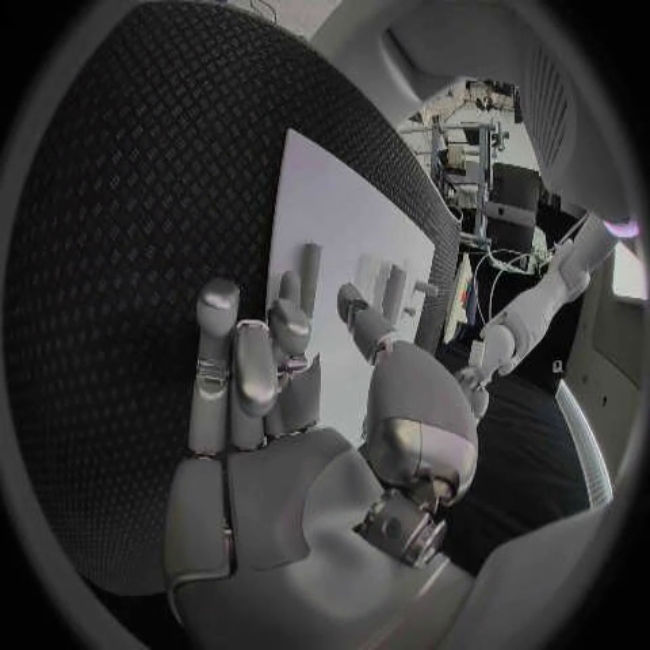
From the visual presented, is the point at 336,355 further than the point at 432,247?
No

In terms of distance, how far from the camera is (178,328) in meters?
0.104

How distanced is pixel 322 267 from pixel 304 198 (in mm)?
54

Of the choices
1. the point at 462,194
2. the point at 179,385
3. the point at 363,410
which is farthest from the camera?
the point at 462,194

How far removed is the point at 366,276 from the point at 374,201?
0.074 meters

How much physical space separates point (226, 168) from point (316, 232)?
84 mm

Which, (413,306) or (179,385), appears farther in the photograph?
(413,306)

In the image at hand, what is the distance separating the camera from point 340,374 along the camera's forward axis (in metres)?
0.224

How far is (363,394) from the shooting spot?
0.284 metres

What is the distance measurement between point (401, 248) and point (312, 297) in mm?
184

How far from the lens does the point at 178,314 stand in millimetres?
102

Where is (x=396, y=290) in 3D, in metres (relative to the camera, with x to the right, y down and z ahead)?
(0.096, -0.033, 0.216)

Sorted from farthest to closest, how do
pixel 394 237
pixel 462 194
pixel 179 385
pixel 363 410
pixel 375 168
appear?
pixel 462 194
pixel 363 410
pixel 394 237
pixel 375 168
pixel 179 385

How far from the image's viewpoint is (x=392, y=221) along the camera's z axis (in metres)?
0.219

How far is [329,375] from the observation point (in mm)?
210

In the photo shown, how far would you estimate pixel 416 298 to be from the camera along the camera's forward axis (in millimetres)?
339

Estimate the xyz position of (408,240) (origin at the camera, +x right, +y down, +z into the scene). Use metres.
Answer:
(0.141, -0.107, 0.260)

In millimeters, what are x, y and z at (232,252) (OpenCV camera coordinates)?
(-63, -40, 117)

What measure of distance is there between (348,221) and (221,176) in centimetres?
12.2

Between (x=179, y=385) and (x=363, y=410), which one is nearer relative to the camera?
(x=179, y=385)

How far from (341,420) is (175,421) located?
0.218 m

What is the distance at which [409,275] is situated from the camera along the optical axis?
287mm

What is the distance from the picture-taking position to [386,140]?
0.574ft
